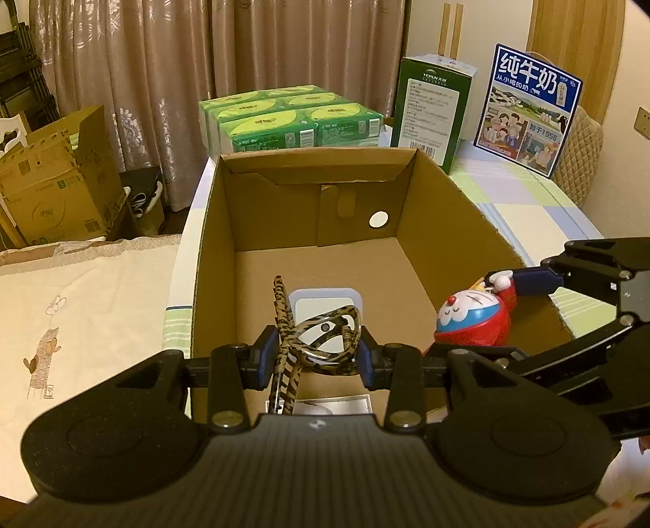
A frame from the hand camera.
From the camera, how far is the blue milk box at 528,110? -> Approximately 52.1 cm.
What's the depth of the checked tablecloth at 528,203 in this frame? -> Approximately 48.9 cm.
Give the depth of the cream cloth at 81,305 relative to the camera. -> Approximately 59.6 cm.
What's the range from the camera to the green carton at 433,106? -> Approximately 45.7 cm.
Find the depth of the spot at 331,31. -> Approximately 108.6 cm.
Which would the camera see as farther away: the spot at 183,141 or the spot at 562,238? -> The spot at 183,141.
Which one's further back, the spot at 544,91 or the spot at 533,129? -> The spot at 533,129.
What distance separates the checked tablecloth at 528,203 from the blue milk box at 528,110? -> Approximately 25.3 cm.
